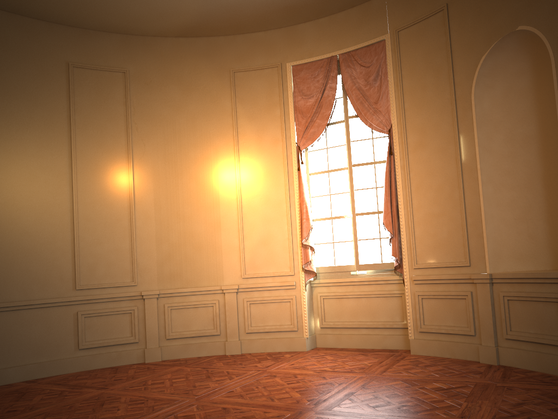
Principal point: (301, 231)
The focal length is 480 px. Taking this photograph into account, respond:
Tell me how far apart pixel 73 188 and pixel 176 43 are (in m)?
2.37

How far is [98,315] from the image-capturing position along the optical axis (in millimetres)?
5931

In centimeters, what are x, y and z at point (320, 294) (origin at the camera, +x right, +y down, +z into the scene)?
(25, 83, 636)

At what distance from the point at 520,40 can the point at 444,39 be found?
0.83 meters

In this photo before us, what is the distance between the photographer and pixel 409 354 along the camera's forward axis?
5.51m

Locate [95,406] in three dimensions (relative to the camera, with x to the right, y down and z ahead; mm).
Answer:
(-1755, 1491, 4124)

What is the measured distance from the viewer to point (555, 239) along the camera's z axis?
4.68m

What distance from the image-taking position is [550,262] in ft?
15.5

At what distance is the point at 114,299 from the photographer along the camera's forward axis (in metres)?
6.01

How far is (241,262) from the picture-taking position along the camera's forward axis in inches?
249

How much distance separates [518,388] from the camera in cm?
385

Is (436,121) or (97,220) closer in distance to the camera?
(436,121)

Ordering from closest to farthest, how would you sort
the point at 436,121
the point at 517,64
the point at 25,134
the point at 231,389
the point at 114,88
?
the point at 231,389
the point at 517,64
the point at 436,121
the point at 25,134
the point at 114,88

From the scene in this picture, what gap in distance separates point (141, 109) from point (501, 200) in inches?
179

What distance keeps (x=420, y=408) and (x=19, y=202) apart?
192 inches

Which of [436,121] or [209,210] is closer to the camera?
[436,121]

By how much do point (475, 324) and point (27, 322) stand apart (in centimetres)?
493

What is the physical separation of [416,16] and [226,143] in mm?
2812

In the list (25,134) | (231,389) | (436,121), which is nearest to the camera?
(231,389)

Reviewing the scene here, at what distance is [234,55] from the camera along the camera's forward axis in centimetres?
655

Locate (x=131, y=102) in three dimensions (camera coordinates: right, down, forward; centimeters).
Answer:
(-222, -168, 631)

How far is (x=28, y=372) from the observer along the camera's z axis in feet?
17.8

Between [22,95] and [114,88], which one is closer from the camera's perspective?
[22,95]
